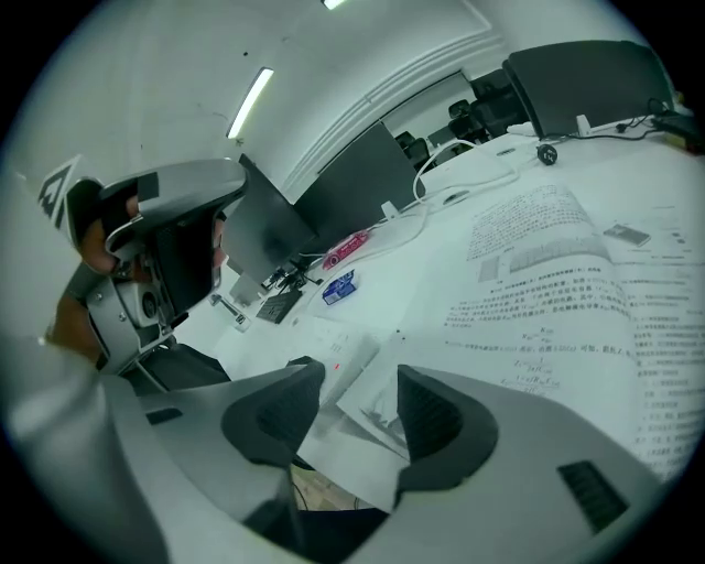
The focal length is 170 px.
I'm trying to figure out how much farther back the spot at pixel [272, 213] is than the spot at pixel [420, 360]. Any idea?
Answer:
Subtracting the depth of the spot at pixel [420, 360] from that of the spot at pixel [272, 213] gives 14.6 inches.
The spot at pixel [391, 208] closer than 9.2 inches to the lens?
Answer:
No.
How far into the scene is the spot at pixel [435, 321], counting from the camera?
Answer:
Looking through the camera, the spot at pixel [435, 321] is about 5.9 inches away.
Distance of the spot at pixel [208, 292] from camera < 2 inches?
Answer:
No.
